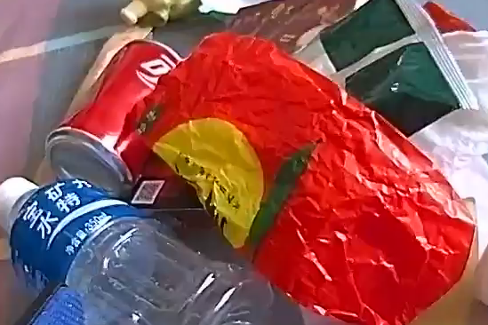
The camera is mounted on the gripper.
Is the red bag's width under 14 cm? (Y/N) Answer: Y
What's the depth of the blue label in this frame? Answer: 22 cm
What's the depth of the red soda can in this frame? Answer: 27 cm
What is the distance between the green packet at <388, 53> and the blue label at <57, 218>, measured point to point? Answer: 17 cm
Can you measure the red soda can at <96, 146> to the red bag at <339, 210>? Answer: 14 cm
